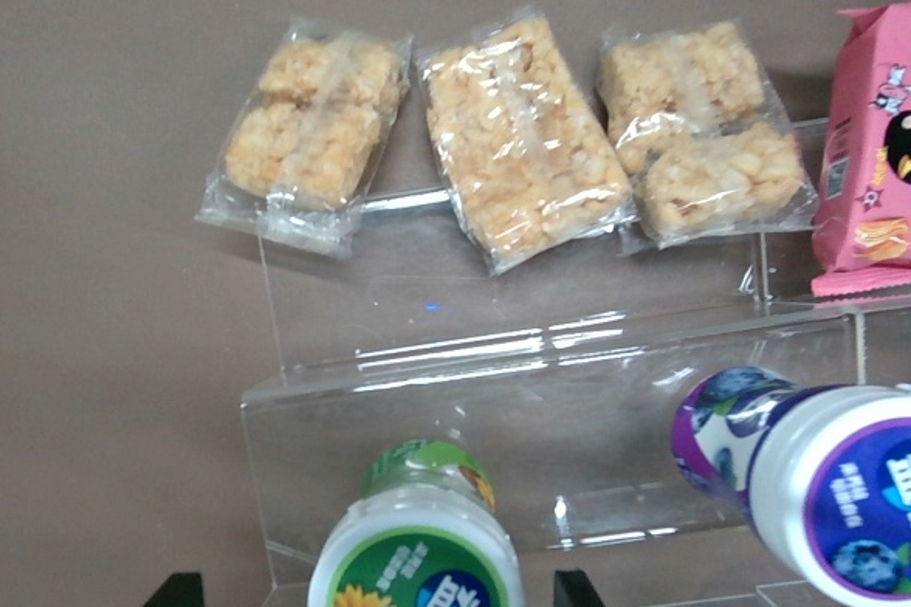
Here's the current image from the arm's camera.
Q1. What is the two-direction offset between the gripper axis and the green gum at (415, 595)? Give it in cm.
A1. 0.8 cm to the right, 0.1 cm down

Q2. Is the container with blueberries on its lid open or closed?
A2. closed

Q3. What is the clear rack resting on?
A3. a plain brownish-grey surface

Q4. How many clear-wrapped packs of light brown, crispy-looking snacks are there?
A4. There are three of them.

